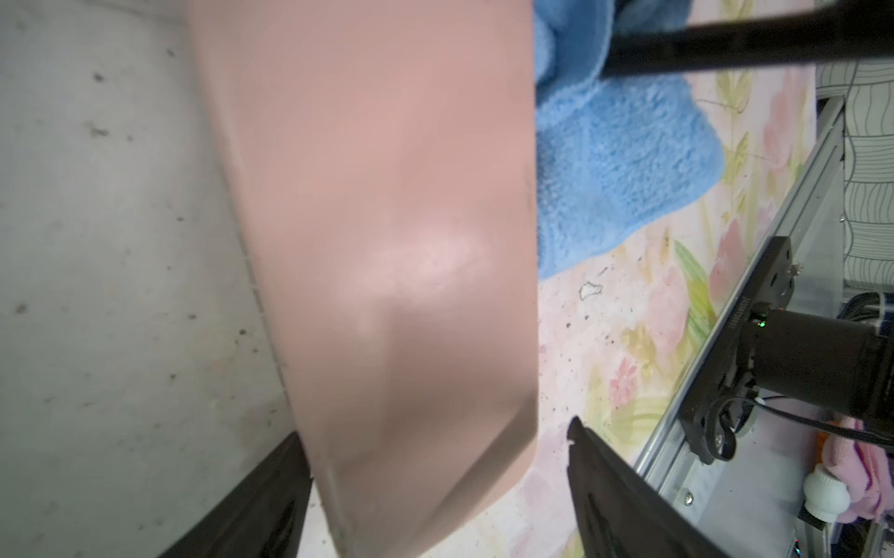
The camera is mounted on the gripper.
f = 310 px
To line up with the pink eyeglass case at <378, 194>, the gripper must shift left.
